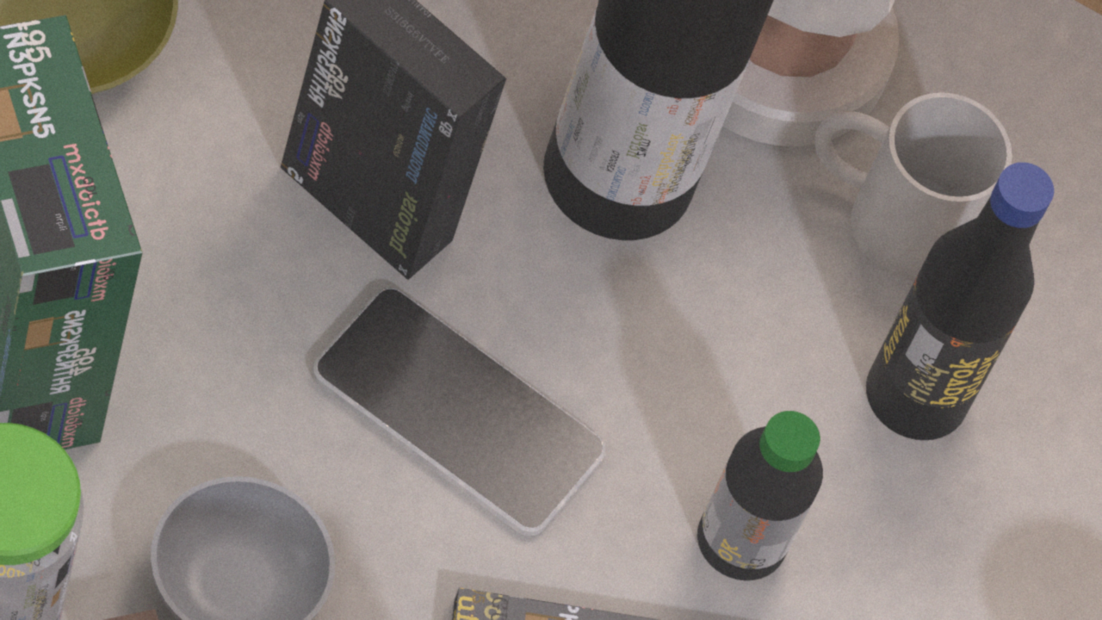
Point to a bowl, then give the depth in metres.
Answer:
(242, 554), 2.602 metres

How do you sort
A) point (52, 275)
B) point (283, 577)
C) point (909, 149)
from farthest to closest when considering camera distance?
1. point (909, 149)
2. point (283, 577)
3. point (52, 275)

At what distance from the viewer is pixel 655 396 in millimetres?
2701

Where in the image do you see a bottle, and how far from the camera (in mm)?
(960,312), 2598 mm

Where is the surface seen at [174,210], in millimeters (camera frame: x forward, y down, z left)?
(2702, -55, 210)

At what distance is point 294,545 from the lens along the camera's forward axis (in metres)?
2.604

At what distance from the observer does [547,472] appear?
2656 millimetres

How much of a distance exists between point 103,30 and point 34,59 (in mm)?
262

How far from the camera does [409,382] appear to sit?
2.667m

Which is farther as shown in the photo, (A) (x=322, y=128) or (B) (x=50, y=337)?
(A) (x=322, y=128)

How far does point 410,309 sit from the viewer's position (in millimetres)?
2690

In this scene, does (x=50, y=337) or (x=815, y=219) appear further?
(x=815, y=219)

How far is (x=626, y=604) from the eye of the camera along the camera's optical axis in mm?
2634

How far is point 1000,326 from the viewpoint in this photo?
8.562 ft

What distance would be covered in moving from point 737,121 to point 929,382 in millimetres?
214

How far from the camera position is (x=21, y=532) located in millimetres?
2430

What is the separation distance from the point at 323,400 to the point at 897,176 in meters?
0.344

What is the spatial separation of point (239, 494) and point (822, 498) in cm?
32.9

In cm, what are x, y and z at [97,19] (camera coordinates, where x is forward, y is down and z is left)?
(274.9, -16.5, 25.7)
